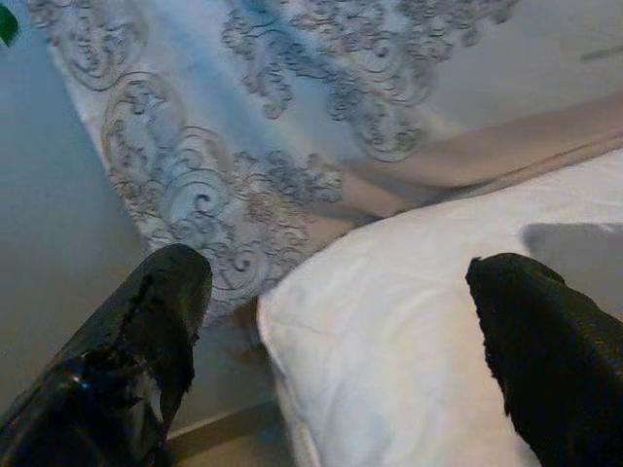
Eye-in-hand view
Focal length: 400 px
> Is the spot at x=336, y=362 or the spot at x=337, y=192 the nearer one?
spot at x=336, y=362
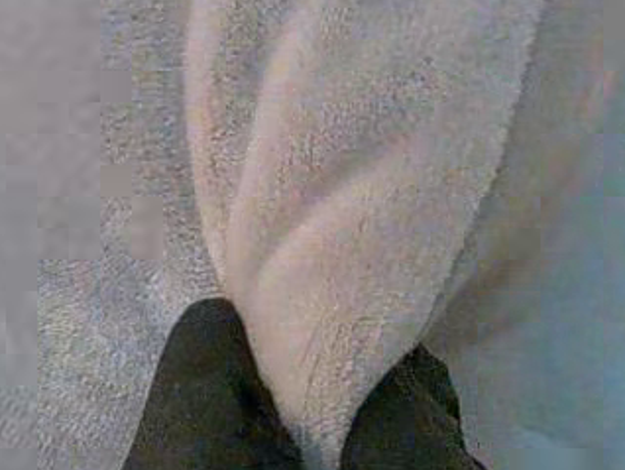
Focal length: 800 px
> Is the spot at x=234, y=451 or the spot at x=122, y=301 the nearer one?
spot at x=234, y=451
